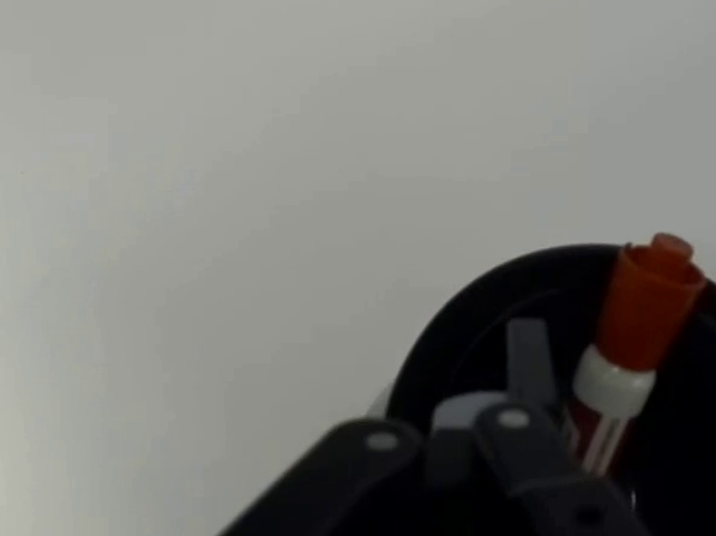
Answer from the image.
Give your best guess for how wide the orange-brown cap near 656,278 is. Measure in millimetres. about 17mm
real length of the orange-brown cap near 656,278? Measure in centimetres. about 2.9cm
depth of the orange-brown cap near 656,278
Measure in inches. about 6.8in
